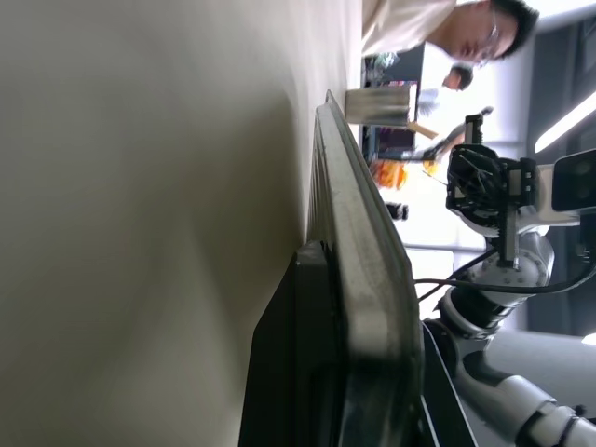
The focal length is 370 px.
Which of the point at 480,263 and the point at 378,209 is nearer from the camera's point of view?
the point at 378,209

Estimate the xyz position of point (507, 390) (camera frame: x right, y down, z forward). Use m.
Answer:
(0.231, 0.182, 0.398)

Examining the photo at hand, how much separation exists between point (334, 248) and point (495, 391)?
0.432 metres

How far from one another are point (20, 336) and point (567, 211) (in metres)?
0.375

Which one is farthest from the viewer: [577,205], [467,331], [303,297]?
[467,331]

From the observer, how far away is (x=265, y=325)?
0.068 meters

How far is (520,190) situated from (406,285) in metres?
0.323

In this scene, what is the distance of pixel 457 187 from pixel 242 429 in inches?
13.25

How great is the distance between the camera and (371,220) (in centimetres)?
7.3

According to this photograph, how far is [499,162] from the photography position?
334 mm

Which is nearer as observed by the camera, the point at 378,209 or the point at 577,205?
the point at 378,209

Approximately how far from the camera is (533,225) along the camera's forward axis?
0.343 meters

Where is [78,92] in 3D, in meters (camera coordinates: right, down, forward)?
(-0.038, -0.023, 0.063)

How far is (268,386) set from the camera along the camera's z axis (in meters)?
0.060

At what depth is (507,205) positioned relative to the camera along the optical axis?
1.091 ft

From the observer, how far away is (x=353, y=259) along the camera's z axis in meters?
0.066

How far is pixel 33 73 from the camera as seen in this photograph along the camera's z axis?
0.056 meters

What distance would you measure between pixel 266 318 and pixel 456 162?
318 mm

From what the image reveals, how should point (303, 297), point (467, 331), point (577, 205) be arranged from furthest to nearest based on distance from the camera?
point (467, 331) → point (577, 205) → point (303, 297)

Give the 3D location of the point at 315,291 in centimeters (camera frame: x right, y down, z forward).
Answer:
(0.3, 1.2, 6.7)

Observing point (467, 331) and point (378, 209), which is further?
point (467, 331)

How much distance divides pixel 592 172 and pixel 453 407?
326 mm

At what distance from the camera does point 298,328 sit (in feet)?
0.203
